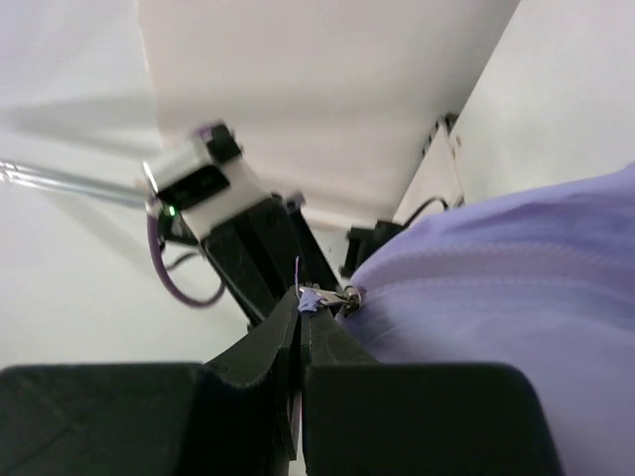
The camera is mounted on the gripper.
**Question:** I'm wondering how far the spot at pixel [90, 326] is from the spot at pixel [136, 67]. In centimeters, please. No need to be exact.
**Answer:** ~89 centimetres.

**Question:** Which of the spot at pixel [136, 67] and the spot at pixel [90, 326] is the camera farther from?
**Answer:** The spot at pixel [90, 326].

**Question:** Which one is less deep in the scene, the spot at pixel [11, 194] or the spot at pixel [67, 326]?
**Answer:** The spot at pixel [11, 194].

